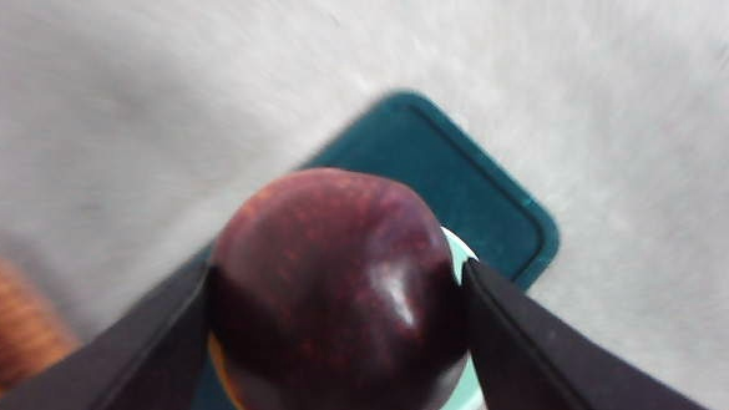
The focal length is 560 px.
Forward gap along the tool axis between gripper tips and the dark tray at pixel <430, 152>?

about 28.1 centimetres

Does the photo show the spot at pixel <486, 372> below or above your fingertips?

below

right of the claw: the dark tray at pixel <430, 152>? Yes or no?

yes

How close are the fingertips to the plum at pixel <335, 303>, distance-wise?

about 2.1 centimetres

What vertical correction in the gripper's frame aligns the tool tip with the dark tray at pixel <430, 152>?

8.3 centimetres down

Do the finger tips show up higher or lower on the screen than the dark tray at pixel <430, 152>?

lower

